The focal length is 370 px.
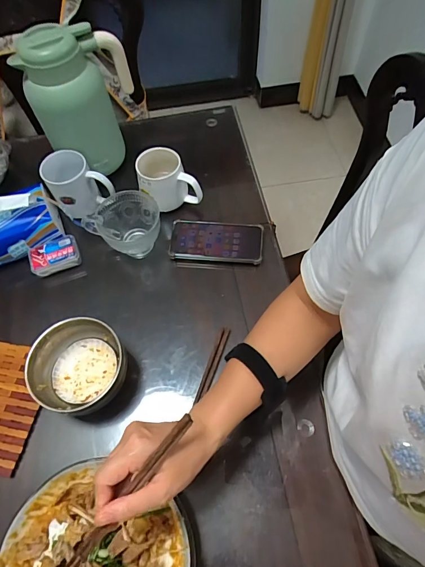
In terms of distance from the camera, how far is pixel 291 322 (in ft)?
1.367

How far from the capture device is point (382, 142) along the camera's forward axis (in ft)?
2.506

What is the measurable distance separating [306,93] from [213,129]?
51.26 inches

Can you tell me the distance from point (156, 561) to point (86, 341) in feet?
0.971

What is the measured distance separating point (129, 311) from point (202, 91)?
1.930m

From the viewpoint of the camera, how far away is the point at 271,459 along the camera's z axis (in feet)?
1.670

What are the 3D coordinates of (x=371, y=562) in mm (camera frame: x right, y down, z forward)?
(201, 353, 467)

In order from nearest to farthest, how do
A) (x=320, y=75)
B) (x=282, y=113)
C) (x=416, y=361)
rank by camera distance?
(x=416, y=361)
(x=320, y=75)
(x=282, y=113)

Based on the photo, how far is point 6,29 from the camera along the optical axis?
91.5 centimetres

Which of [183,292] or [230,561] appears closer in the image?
[230,561]

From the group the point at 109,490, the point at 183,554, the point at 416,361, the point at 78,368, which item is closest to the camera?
the point at 416,361

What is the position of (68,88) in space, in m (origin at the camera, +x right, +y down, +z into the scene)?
(-0.240, -0.325, 0.614)

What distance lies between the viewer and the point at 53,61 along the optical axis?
1.948ft

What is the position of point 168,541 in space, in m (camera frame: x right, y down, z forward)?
(-0.054, 0.317, 0.452)

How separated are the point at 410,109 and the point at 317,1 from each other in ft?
3.614

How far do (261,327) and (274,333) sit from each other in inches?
0.69

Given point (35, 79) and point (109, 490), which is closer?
point (109, 490)

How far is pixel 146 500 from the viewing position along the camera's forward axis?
33.7 cm

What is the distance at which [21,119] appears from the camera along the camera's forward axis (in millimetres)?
1105

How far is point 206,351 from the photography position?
0.591 m

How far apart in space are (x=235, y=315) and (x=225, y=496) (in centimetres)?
26.4

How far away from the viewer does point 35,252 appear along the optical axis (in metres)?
0.662

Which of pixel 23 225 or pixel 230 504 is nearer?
pixel 230 504
